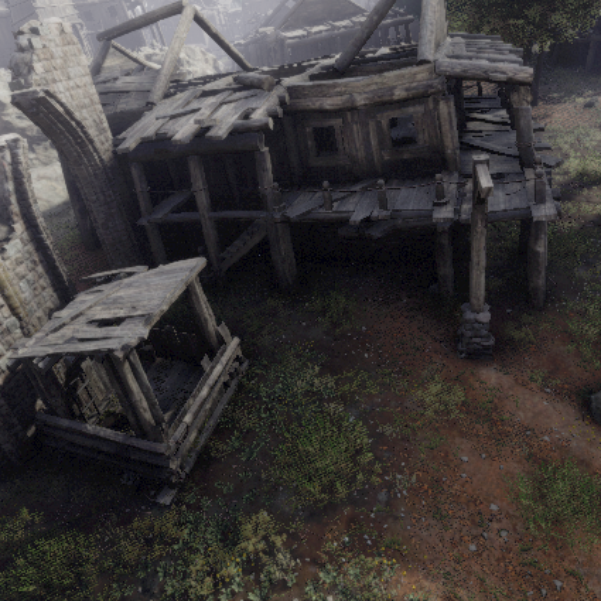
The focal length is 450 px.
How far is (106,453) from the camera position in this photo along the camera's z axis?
9676mm

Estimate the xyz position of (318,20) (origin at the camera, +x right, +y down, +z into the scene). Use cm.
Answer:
(158, -2444, 3785)

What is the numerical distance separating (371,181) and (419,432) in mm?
7427

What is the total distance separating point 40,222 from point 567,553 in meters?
12.8

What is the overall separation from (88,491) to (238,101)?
36.1 feet

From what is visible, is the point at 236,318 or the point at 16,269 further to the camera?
the point at 236,318

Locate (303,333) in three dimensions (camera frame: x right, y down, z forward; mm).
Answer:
(63, 872, 12786)

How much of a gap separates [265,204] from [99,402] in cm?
698

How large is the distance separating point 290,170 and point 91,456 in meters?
9.98

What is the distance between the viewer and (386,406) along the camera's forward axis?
1029cm

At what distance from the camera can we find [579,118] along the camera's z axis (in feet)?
81.1

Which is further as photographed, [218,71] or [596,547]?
[218,71]

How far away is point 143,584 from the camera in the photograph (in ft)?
25.8

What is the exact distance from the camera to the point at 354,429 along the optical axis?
9.87 m

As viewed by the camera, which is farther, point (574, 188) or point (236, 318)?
point (574, 188)

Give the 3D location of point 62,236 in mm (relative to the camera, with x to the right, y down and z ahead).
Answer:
(-11355, -3082, 21124)

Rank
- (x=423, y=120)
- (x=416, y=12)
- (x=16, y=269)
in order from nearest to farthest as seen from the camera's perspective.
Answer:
(x=16, y=269)
(x=423, y=120)
(x=416, y=12)

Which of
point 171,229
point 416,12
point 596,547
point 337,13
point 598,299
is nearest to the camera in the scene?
point 596,547

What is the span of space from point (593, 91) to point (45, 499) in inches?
1394

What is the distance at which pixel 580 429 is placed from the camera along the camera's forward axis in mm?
9080

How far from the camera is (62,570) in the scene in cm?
767

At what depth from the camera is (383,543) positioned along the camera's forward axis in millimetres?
7779

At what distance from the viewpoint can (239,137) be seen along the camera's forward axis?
12468mm
